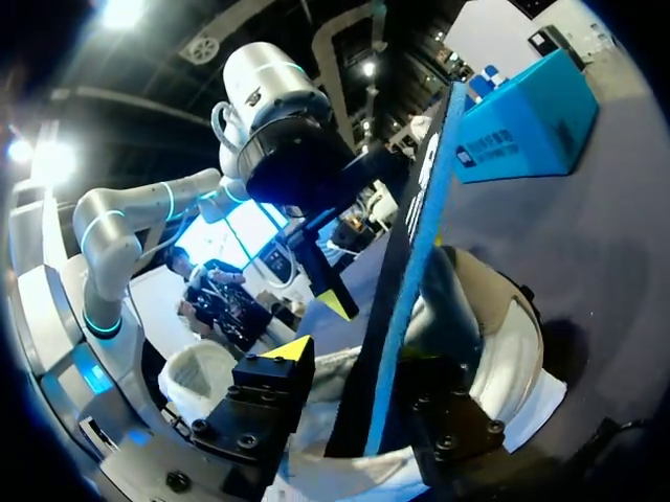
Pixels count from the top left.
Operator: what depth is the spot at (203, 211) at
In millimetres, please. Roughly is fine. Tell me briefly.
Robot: The spot at (203, 211) sits about 532 millimetres away.
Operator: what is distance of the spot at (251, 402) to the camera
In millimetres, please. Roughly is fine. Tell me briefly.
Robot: The camera is 61 millimetres from the spot at (251, 402).
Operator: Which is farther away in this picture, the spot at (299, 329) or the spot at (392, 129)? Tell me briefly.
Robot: Looks like the spot at (392, 129).
